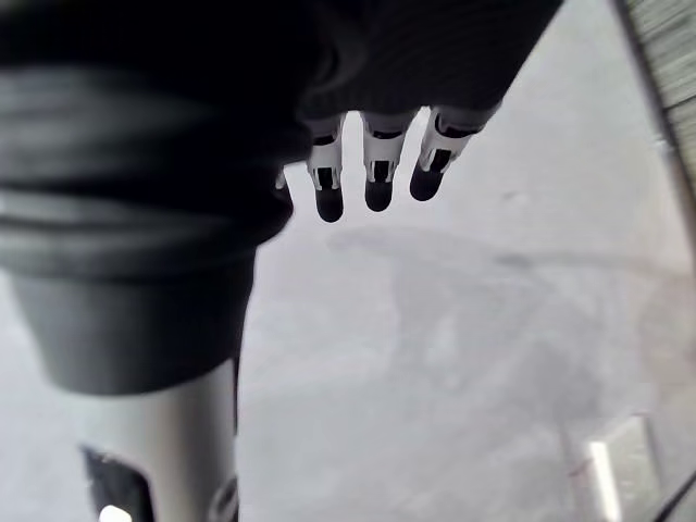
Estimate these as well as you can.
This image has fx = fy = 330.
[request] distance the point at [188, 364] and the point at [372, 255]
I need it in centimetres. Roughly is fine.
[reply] 18 cm
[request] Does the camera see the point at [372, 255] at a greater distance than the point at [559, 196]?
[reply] Nope
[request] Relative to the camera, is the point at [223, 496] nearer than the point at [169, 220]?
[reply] Nope
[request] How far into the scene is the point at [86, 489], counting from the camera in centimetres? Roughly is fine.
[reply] 14 cm
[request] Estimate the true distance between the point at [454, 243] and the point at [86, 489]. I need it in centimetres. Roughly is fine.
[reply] 27 cm
